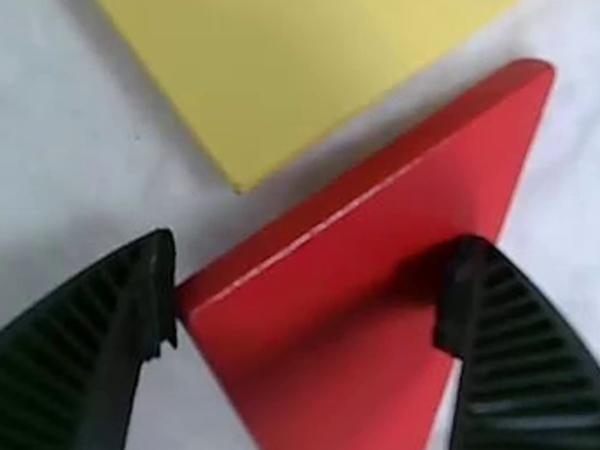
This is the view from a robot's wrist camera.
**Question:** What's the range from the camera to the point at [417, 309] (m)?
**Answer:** 0.140m, roughly.

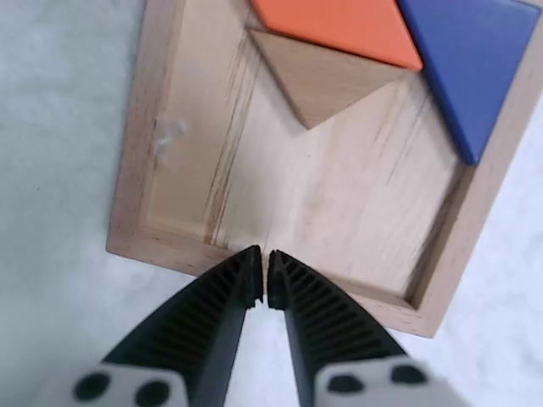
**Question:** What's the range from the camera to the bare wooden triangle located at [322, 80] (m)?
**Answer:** 0.127m, roughly.

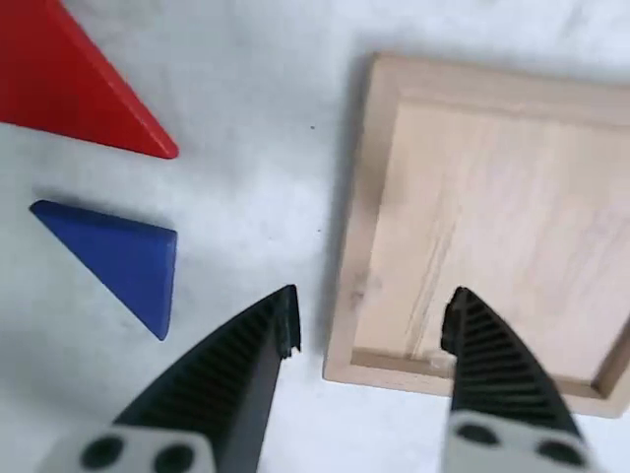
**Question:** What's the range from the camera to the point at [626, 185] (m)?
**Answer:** 0.146m, roughly.

